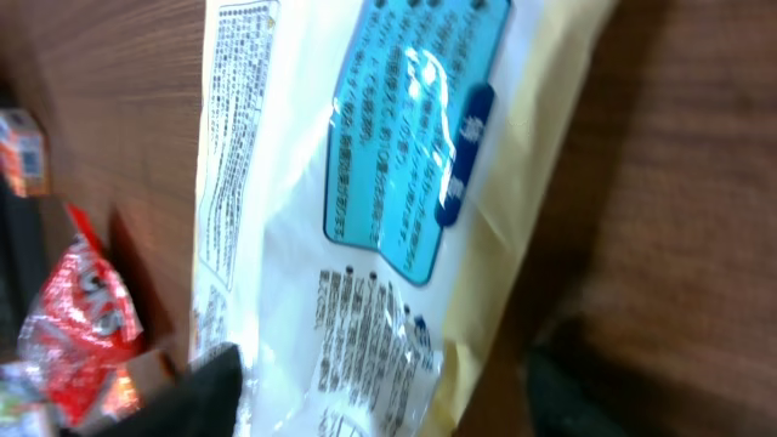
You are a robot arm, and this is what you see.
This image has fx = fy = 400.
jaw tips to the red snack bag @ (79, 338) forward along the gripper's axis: 14.3 cm.
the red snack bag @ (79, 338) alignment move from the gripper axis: Left by 21.7 cm, down by 12.1 cm.
